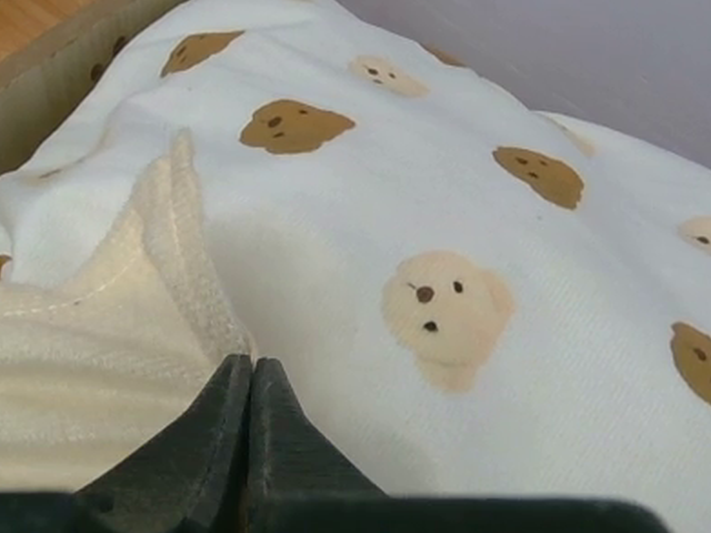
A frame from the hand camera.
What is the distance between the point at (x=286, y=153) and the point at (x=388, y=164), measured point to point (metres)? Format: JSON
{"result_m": 0.032}
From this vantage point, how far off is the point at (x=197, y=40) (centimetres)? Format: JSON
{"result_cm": 28.5}
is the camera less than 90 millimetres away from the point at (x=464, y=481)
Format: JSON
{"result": false}
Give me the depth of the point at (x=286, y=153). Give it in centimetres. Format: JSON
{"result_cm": 21.8}
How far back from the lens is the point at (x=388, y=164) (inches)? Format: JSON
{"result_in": 8.8}
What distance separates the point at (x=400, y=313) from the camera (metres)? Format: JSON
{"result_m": 0.185}
